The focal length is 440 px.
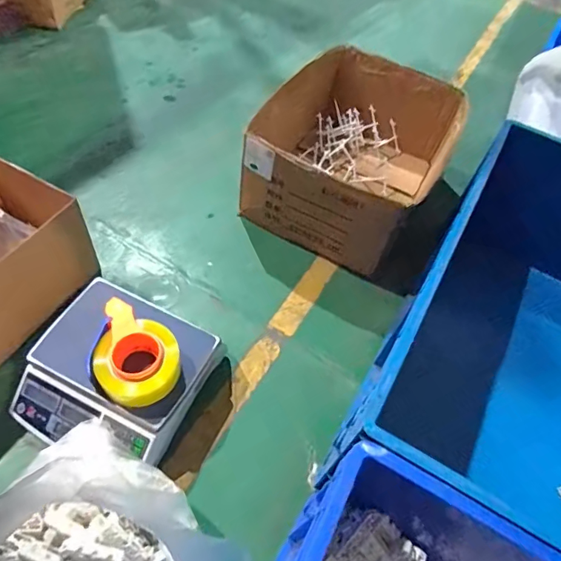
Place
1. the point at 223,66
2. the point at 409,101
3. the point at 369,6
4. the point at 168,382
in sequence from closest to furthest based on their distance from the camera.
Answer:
the point at 168,382 < the point at 409,101 < the point at 223,66 < the point at 369,6

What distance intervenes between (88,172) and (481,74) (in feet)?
5.665

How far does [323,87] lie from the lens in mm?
1289

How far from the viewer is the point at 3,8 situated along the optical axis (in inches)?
62.70

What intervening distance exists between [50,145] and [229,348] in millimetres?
897

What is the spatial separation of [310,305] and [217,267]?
0.241 metres

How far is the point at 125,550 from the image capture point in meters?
0.588

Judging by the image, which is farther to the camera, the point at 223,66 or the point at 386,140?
the point at 223,66

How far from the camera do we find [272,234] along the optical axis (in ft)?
3.745

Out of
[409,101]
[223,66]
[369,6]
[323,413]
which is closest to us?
[323,413]

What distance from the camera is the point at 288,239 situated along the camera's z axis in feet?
3.696

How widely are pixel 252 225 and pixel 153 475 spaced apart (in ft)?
2.211

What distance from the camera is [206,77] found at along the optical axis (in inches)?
64.53

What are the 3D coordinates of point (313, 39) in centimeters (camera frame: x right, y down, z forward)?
(14.3, -104.5, 189.6)

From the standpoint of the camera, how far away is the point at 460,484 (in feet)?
1.585

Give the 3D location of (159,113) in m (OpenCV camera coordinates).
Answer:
(-0.399, -0.548, 1.434)

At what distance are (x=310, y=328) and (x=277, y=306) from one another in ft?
0.298

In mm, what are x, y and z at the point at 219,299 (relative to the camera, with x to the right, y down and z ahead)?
(-140, 44, 996)

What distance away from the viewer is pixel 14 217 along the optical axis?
966 mm

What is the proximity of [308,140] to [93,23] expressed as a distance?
104.7 cm

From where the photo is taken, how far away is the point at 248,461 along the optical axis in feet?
2.685

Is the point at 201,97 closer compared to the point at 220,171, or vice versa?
the point at 220,171

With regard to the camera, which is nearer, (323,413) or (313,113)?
(323,413)
